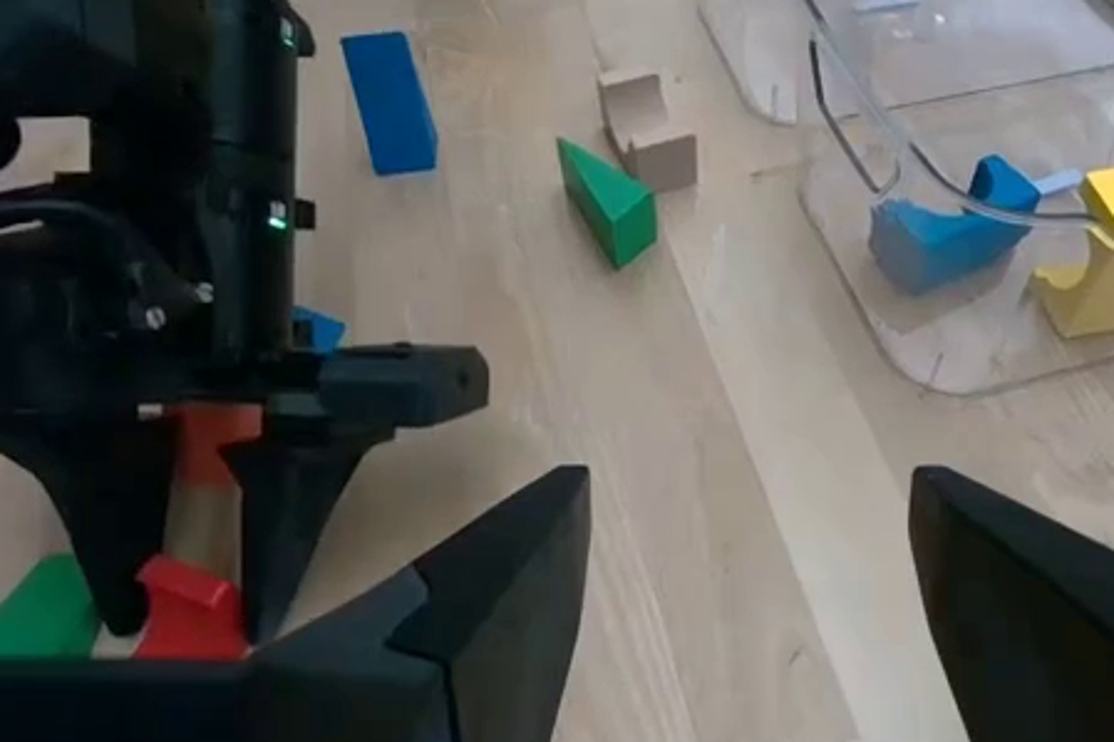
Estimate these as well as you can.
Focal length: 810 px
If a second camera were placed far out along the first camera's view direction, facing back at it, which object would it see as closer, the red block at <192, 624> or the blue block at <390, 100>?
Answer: the blue block
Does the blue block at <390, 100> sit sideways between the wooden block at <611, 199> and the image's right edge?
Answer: no
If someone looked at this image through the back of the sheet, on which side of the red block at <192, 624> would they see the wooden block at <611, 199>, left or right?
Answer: left
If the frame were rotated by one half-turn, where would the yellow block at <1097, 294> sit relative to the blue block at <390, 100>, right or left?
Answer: left
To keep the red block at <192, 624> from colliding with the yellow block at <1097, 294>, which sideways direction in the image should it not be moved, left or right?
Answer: right
